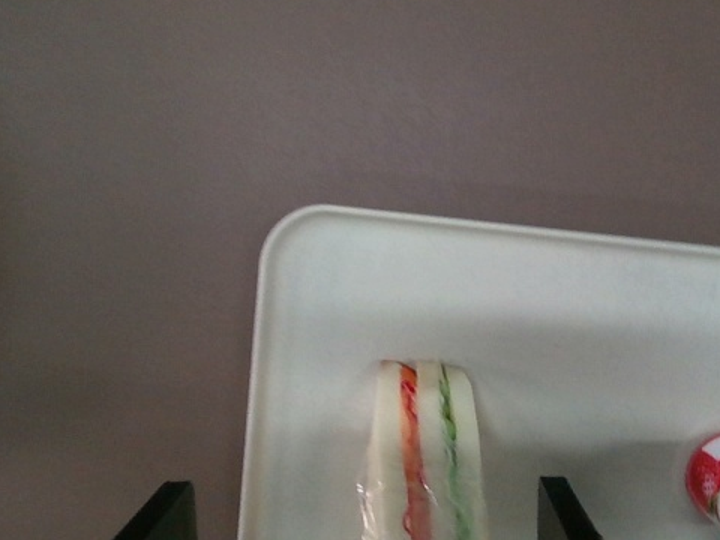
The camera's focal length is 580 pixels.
Estimate the distance from the camera to the point at (680,336).

Approx. 11.1 in

For my depth test, please say which of the point at (8,152) and the sandwich at pixel (423,506) is the farther object.

The point at (8,152)

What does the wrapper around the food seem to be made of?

Clear plastic film

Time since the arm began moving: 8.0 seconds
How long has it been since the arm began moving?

It has been 8.0 seconds since the arm began moving.

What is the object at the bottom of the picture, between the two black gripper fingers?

It is a wrapped sandwich with its layered fillings showing.

Straight-line distance, the point at (635,159) to the sandwich at pixel (423,506)?

Approx. 7.8 in

Find the depth of the tray at pixel (596,296).

Approx. 11.3 in

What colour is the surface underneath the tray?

The surface is a dull brownish purple.

